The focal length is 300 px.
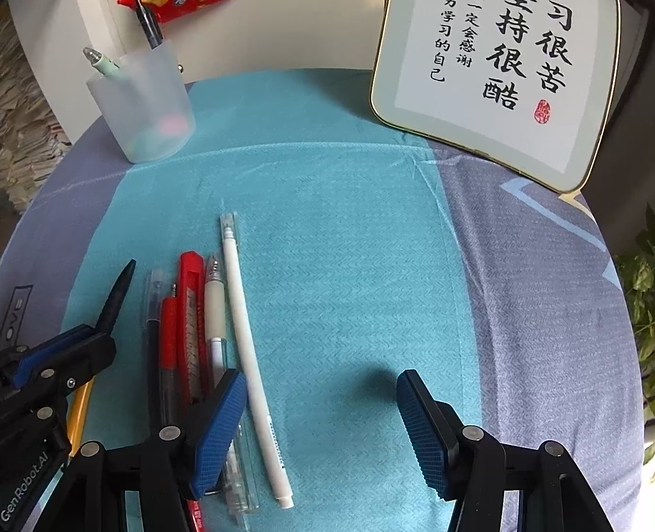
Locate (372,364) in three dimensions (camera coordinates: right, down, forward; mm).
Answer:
(20, 43, 125)

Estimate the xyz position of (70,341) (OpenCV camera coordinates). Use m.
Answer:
(-0.127, 0.033, 0.102)

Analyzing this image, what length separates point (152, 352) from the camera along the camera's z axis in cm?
12.7

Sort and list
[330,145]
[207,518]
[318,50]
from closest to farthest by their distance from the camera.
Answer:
[207,518] → [330,145] → [318,50]

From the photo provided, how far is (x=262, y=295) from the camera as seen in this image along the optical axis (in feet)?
0.47

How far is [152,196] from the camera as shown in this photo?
0.616 ft

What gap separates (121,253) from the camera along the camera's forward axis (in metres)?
0.16

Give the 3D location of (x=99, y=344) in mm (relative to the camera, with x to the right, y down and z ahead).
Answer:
(-112, 35, 110)

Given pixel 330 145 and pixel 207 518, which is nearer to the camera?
pixel 207 518

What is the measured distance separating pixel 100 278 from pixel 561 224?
326 mm

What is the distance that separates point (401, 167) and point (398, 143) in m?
0.03

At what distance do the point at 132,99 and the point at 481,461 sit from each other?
0.911 ft

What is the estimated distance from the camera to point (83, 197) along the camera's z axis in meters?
0.20

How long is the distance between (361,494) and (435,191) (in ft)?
0.57

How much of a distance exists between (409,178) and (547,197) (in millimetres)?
119

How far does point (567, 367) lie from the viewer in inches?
4.61

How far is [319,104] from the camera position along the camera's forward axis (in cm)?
24.3

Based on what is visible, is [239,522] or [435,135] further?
[435,135]

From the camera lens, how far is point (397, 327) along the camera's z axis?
0.13 metres

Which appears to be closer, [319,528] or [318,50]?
[319,528]

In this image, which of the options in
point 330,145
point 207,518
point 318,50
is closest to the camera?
point 207,518

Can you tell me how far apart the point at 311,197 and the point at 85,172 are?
25.0cm

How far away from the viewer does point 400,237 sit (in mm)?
161
